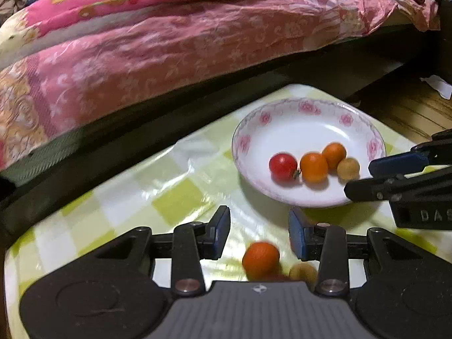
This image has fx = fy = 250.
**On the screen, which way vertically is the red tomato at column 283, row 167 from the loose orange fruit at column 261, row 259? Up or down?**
up

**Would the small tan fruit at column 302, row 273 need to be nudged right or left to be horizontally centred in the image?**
left

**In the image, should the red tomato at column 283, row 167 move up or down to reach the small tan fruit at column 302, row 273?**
down

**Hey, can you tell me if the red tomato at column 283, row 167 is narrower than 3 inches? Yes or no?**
Yes.

